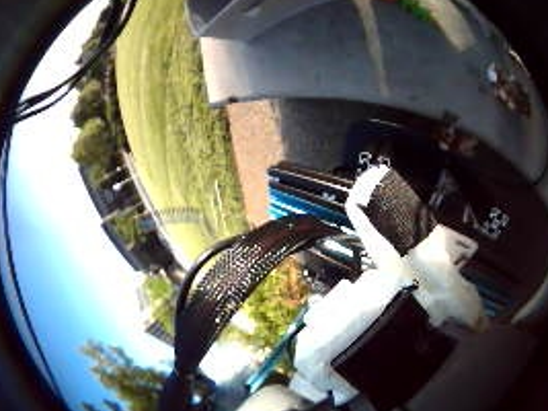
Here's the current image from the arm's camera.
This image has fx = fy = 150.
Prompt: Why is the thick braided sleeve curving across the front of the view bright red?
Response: The braided sleeve is black, not red.

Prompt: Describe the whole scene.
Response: This is a tilted, fisheye view of an outdoor place in bright daylight, with grass, trees and a blue sky on the left. Grey pavement and dark shadow fill much of the upper right. In front are white mechanical parts and a thick black braided sleeve, with blue and black strips behind them.

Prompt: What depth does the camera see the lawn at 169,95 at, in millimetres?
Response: Close to 1703 mm.

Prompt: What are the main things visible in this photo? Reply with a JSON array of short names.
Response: ["grass", "trees", "sky", "pavement", "black braided cable sleeve", "white mechanical part", "blue and black strips"]

